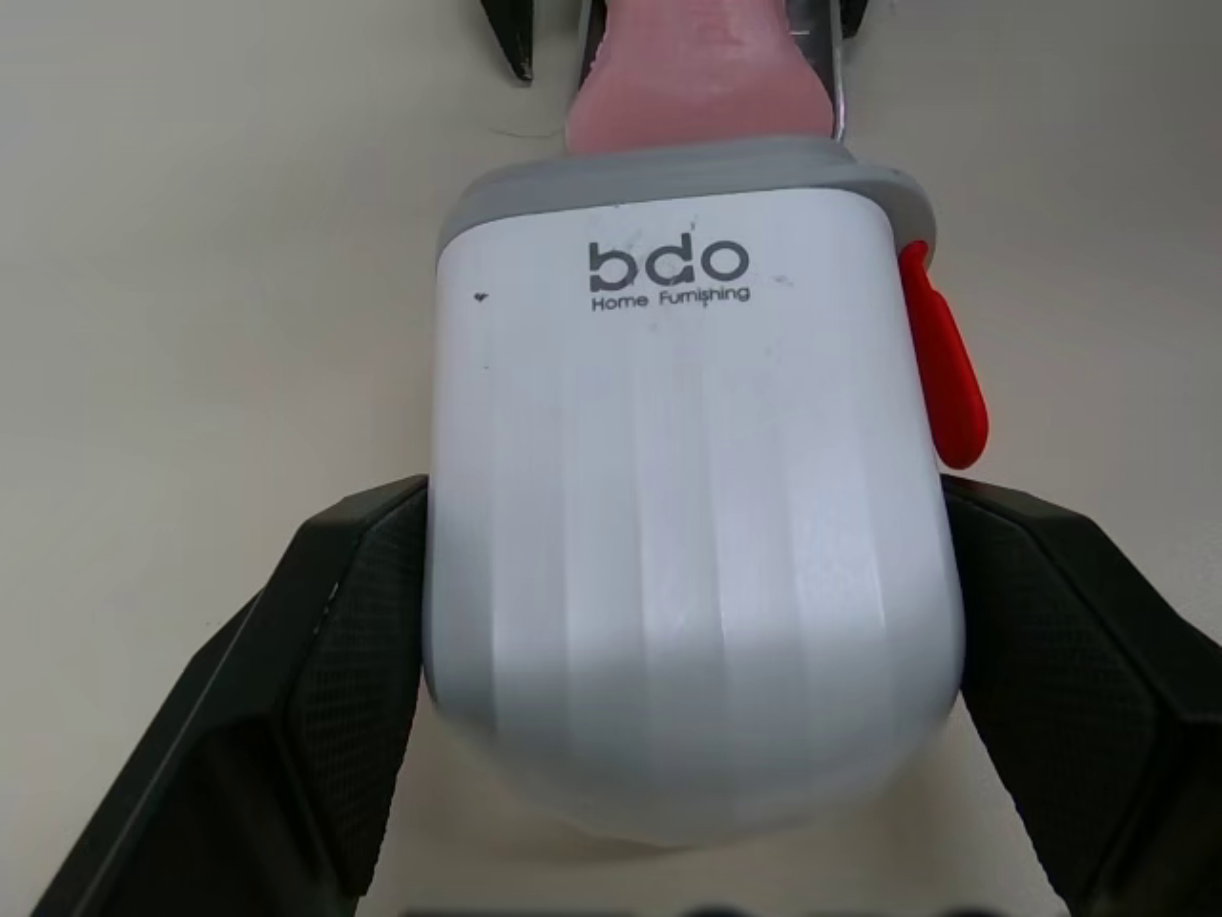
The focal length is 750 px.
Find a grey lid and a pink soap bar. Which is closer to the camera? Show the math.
Grey lid: pixel (766, 163), depth: about 9.3 cm
Pink soap bar: pixel (690, 71), depth: about 11.6 cm
Comparison: 9.3 < 11.6
Closer to the camera: grey lid
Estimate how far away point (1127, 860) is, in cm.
6.1
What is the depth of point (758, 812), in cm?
7.2
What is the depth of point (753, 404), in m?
0.082
